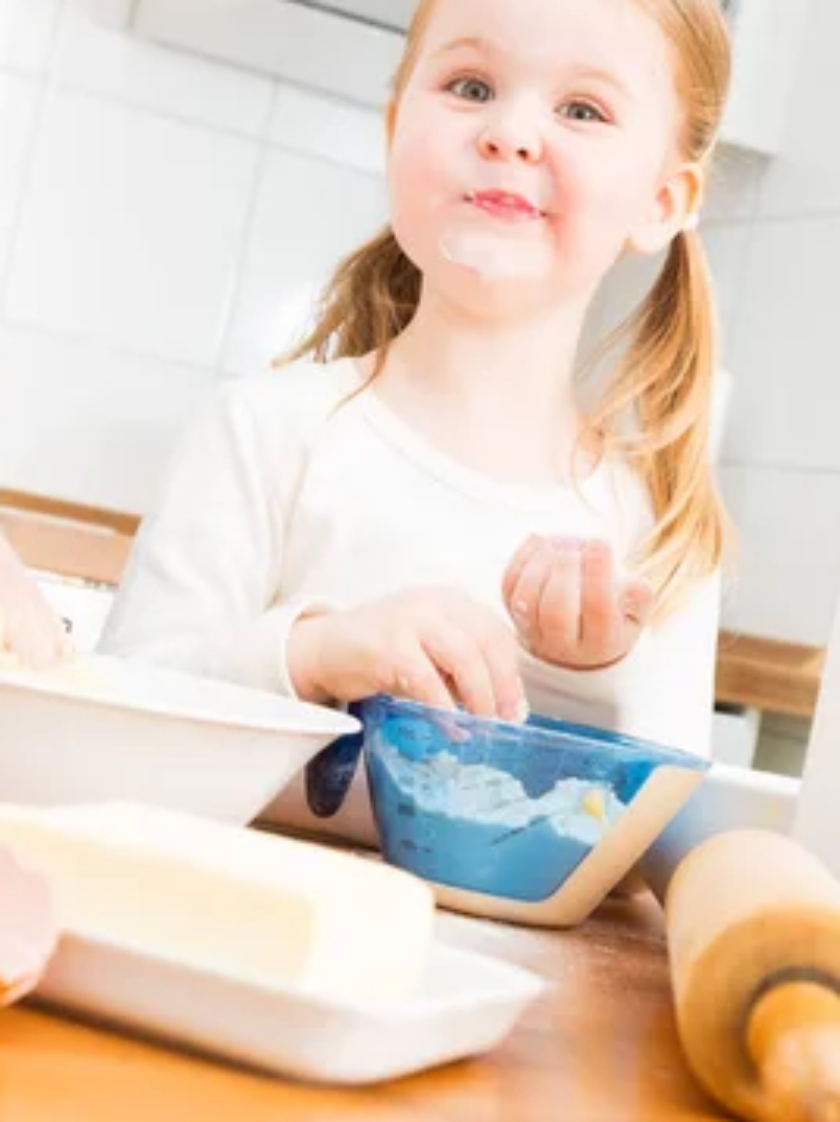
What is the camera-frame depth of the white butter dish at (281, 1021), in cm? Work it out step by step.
Opposite edges: (33, 992), (531, 1005)
Actual span across the line of sight ≈ 12.2 cm
Apparent span = √((531 - 33)² + (1005 - 992)²) = 498 px
Focal length ≈ 1980 px
Depth = focal length · actual span / apparent span = 1980 · 12.2 / 498 = 48.5 cm
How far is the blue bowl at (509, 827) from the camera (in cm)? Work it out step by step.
Opposite edges: (309, 771), (650, 848)
Actual span across the line of sight ≈ 14.9 cm
Apparent span = √((650 - 309)² + (848 - 771)²) = 350 px
Depth = focal length · actual span / apparent span = 1980 · 14.9 / 350 = 84.3 cm
